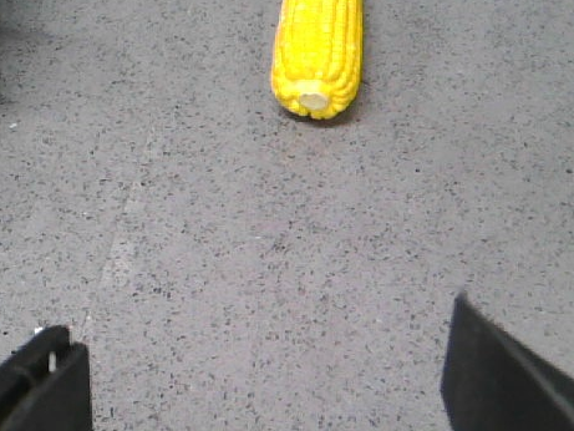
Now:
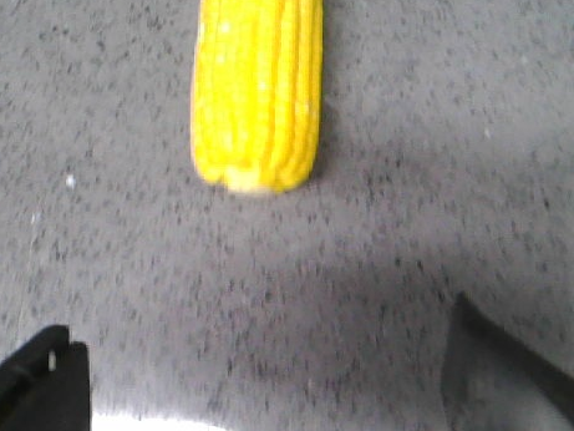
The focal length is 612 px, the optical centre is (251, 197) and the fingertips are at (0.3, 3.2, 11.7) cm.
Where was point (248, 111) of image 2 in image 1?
[315, 41]
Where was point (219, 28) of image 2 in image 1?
[296, 7]
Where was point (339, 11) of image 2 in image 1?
[370, 39]
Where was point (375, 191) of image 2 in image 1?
[399, 130]
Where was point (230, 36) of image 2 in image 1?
[304, 10]
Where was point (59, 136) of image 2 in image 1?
[172, 89]
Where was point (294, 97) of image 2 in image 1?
[345, 43]
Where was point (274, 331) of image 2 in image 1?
[325, 204]
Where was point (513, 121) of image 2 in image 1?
[495, 99]
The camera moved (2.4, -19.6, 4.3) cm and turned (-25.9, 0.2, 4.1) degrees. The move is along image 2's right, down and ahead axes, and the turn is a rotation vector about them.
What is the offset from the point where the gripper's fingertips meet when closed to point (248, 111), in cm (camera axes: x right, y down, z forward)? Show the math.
In image 1: (315, 41)
Lens distortion: small
Corrected for the turn = (315, 41) rotated by (25.9, -0.2, -4.1) degrees = (304, -326)
Parallax in y = -326 - 111 = -437 px
Pixels from centre = -326 - 197 = -523 px
Depth = (focal length * move down - pixels from centre * move ahead) / parallax = (612 * (-19.6) - (-523) * 4.3) / (-437) = (-11995.2 - (-2248.9)) / (-437) = -9746.3 / (-437) = 22.3 cm
Right of the camera = (x - centre x) * depth / focal length = (248 - 251) * 22.3 / 612 = -0.1 cm
Down from the camera = (y - centre y) * depth / focal length = (111 - 197) * 22.3 / 612 = -3.1 cm
From the fingertips = (right, down, depth) - fingertips = (-0.1, -3.1, 22.3) - (0.3, 3.2, 11.7) = (-0.4, -6.3, 10.6) cm
Between the fingers? no
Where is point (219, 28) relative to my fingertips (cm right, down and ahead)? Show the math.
In image 1: (296, 7)
Lens distortion: small
Corrected for the turn = (296, 7) rotated by (25.9, -0.2, -4.1) degrees = (277, -380)
Parallax in y = -380 - 28 = -408 px
Pixels from centre = -380 - 197 = -577 px
Depth = (focal length * move down - pixels from centre * move ahead) / parallax = (612 * (-19.6) - (-577) * 4.3) / (-408) = (-11995.2 - (-2481.1)) / (-408) = -9514.1 / (-408) = 23.3 cm
Right of the camera = (x - centre x) * depth / focal length = (219 - 251) * 23.3 / 612 = -1.2 cm
Down from the camera = (y - centre y) * depth / focal length = (28 - 197) * 23.3 / 612 = -6.4 cm
From the fingertips = (right, down, depth) - fingertips = (-1.2, -6.4, 23.3) - (0.3, 3.2, 11.7) = (-1.5, -9.6, 11.6) cm
Between the fingers? no
